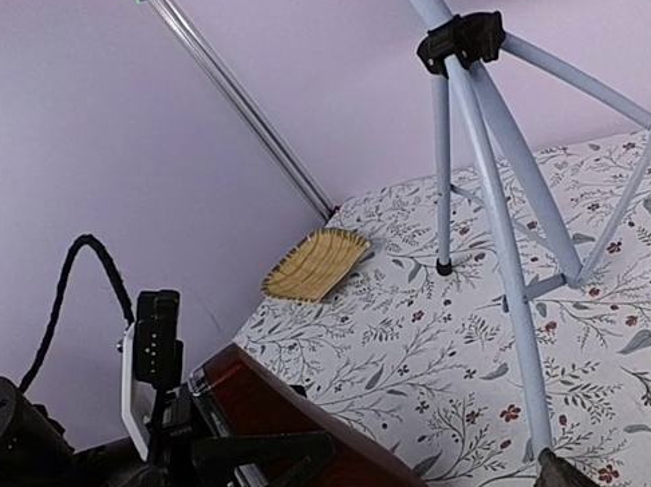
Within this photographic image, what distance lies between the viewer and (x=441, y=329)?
474 millimetres

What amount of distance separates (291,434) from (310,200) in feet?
2.68

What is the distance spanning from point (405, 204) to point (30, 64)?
731 millimetres

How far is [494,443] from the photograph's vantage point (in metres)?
0.32

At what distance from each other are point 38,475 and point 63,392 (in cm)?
56.8

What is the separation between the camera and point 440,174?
39.7 cm

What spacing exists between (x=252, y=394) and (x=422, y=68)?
1.907 feet

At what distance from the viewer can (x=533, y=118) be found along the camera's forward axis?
2.000 feet

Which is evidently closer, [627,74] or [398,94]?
[627,74]

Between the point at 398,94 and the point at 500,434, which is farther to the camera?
the point at 398,94

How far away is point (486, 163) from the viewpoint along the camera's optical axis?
25.1cm

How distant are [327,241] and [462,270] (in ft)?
1.06

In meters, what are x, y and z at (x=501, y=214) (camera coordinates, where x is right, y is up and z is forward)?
(0.101, 0.017, 0.248)

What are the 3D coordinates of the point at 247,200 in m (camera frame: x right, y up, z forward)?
(-0.162, 0.090, 0.936)

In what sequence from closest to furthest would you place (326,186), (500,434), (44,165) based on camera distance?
(500,434)
(44,165)
(326,186)

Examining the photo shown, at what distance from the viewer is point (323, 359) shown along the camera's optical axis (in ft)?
1.88

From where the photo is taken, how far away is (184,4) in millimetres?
834

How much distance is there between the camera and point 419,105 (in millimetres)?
718

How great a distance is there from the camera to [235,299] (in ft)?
2.93

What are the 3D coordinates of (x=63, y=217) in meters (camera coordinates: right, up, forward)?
(-0.450, 0.048, 0.698)

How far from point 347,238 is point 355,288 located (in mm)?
110

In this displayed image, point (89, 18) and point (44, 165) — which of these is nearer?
point (44, 165)

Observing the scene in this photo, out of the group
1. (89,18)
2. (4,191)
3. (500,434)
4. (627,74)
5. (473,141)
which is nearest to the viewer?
(473,141)
